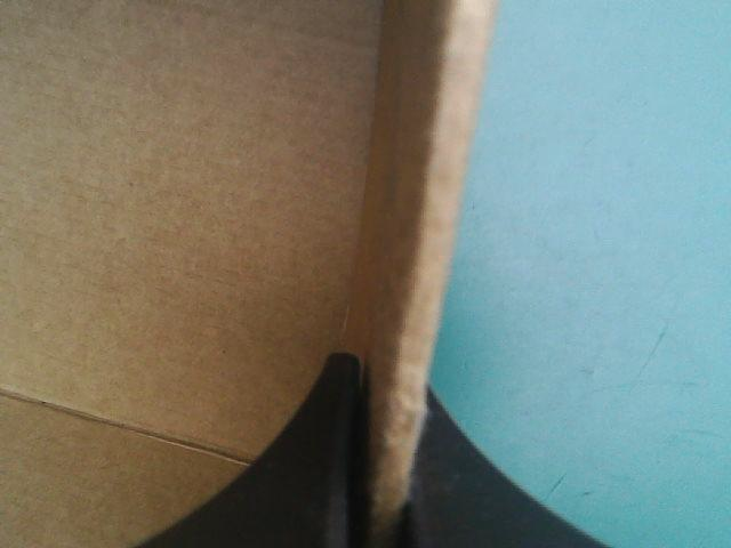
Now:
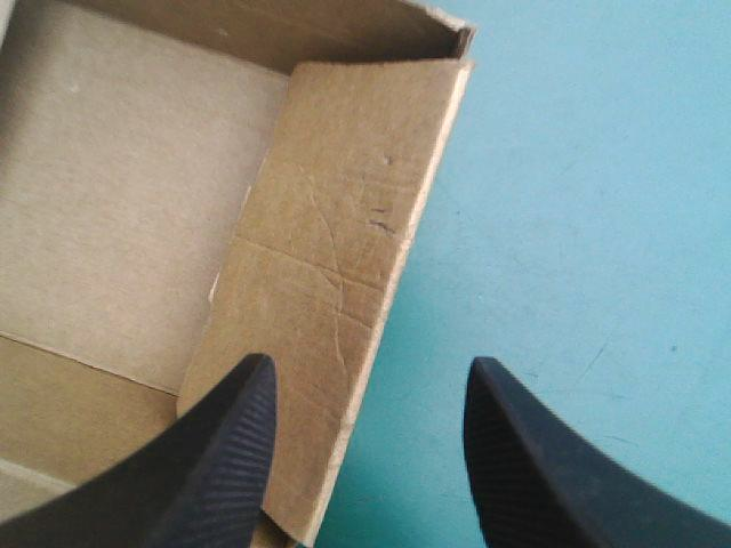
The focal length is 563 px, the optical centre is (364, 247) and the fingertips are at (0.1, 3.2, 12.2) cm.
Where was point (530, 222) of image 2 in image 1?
[555, 205]
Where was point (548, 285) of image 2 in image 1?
[587, 272]
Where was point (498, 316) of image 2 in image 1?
[537, 311]
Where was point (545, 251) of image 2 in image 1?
[577, 235]
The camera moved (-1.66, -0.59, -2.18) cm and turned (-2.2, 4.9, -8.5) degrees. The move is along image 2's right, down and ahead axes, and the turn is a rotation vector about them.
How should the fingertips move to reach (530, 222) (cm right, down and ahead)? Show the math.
In image 1: (555, 205)
Lens distortion: small
With the camera's turn undone = (555, 205) rotated by (2.2, -4.9, 8.5) degrees = (509, 209)
Disparity in x = 509 - 530 = -21 px
Pixels from centre = 509 - 364 = 145 px
Depth = (focal length * move right - pixels from centre * move ahead) / disparity = (563 * (-1.66) - 145 * (-2.18)) / (-21) = (-934.58 - (-316.1)) / (-21) = -618.48 / (-21) = 29.5 cm
Right of the camera = (x - centre x) * depth / focal length = (530 - 364) * 29.5 / 563 = 8.7 cm
Down from the camera = (y - centre y) * depth / focal length = (222 - 247) * 29.5 / 563 = -1.3 cm
Offset = (right, down, depth) - fingertips = (8.7, -1.3, 29.5) - (0.1, 3.2, 12.2) = (8.6, -4.5, 17.3) cm
Would closing now pinch that exact spot? no
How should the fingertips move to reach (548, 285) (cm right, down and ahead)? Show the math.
In image 1: (587, 272)
Lens distortion: small
With the camera's turn undone = (587, 272) rotated by (2.2, -4.9, 8.5) degrees = (528, 278)
Disparity in x = 528 - 548 = -20 px
Pixels from centre = 528 - 364 = 164 px
Depth = (focal length * move right - pixels from centre * move ahead) / disparity = (563 * (-1.66) - 164 * (-2.18)) / (-20) = (-934.58 - (-357.52)) / (-20) = -577.06 / (-20) = 28.9 cm
Right of the camera = (x - centre x) * depth / focal length = (548 - 364) * 28.9 / 563 = 9.4 cm
Down from the camera = (y - centre y) * depth / focal length = (285 - 247) * 28.9 / 563 = 2.0 cm
Offset = (right, down, depth) - fingertips = (9.4, 2.0, 28.9) - (0.1, 3.2, 12.2) = (9.3, -1.2, 16.7) cm
Would closing now pinch that exact spot? no
